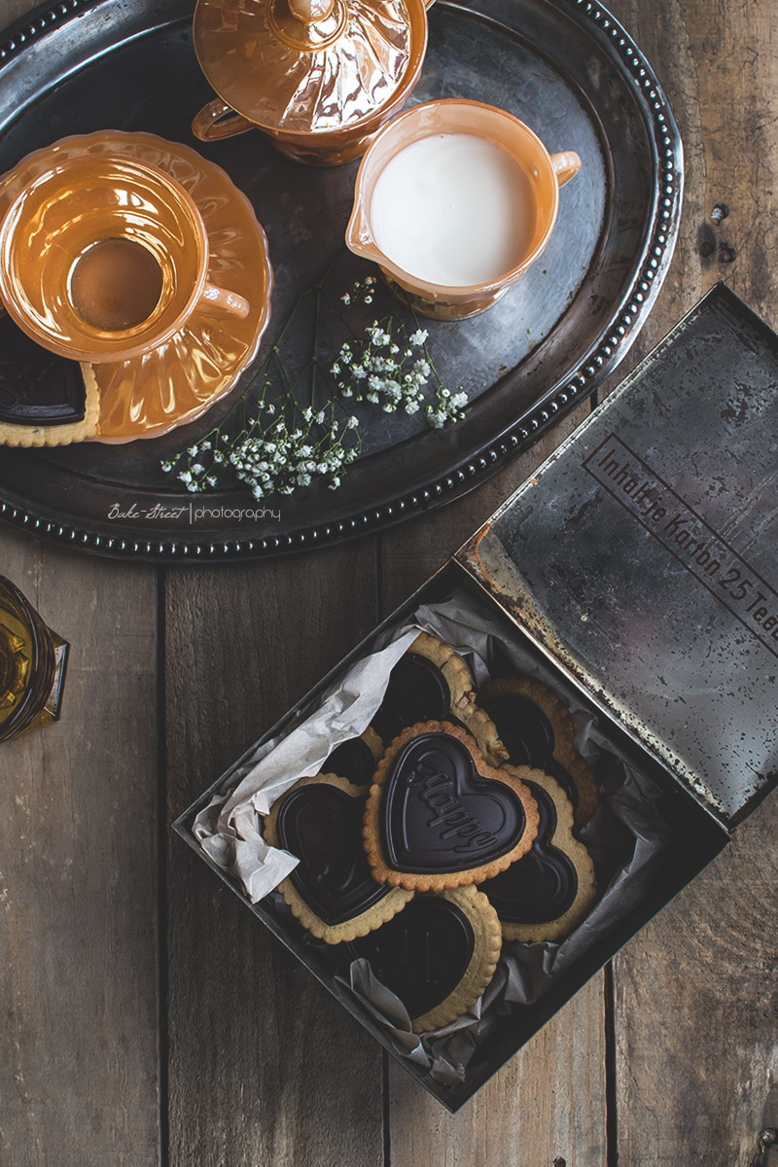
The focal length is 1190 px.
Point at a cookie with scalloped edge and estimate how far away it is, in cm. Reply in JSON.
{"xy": [329, 860], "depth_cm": 48.5}
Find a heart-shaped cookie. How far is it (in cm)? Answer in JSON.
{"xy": [443, 812], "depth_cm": 48.3}
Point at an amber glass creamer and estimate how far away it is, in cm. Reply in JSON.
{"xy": [525, 191], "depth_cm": 49.7}
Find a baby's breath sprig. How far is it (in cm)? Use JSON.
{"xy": [328, 418], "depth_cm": 53.0}
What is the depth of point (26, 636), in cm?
52.0
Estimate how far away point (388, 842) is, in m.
0.475
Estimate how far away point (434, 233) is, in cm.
49.5
